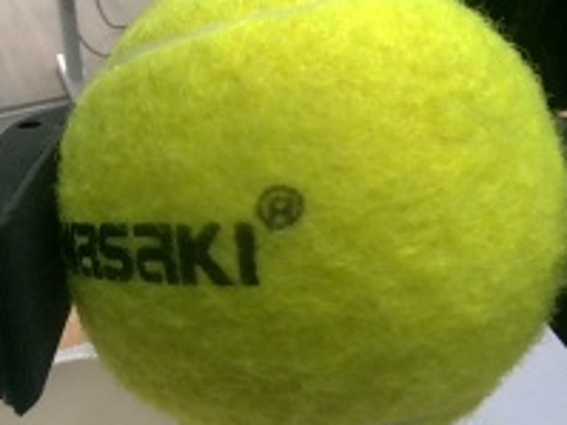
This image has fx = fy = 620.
Operator: what is distance of the spot at (186,377) to the camera
Answer in inches.
Robot: 3.2
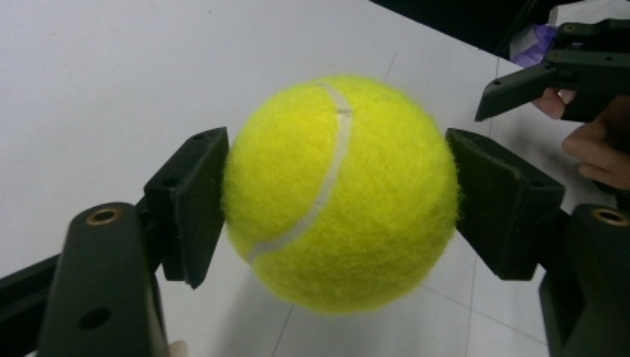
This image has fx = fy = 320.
Operator: what is distance of the spot at (355,23) to the camera
Answer in inches.
Robot: 11.7
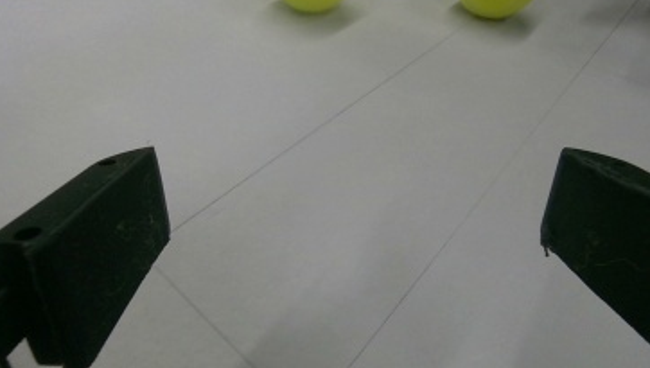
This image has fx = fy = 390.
Operator: what is distance of the spot at (27,139) to the camera
Answer in inches.
Robot: 7.5
